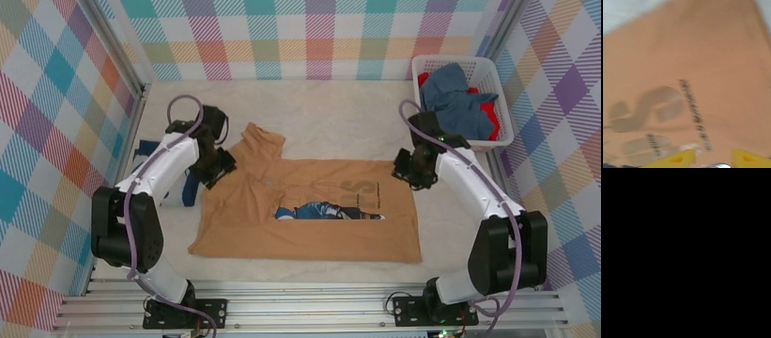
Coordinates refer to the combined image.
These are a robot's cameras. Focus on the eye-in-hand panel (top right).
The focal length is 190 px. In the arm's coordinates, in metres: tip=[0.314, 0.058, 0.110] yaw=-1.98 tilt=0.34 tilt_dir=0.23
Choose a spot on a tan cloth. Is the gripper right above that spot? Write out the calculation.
Tan cloth: at (702, 57)
Going straight down, the gripper lands at: (733, 102)
Offset right in the picture ≈ -0.032 m
Offset up in the picture ≈ 0.045 m
Picture right, in the arm's axes = (cos(yaw), sin(yaw)) = (cos(-1.98), sin(-1.98)) = (-0.398, -0.917)
Picture up, in the arm's axes = (-sin(yaw), cos(yaw)) = (0.917, -0.398)
Move = offset right * picture right + offset up * picture up = -0.032 * (-0.398, -0.917) + 0.045 * (0.917, -0.398) = (0.054, 0.011) m
New position = tip + move = (0.314, 0.058) + (0.054, 0.011) = (0.368, 0.069) m
Length of the move = sqrt(0.054^2 + 0.011^2) = 0.055 m
Lined up (within 0.02 m)? 0.055 >= 0.02, so no
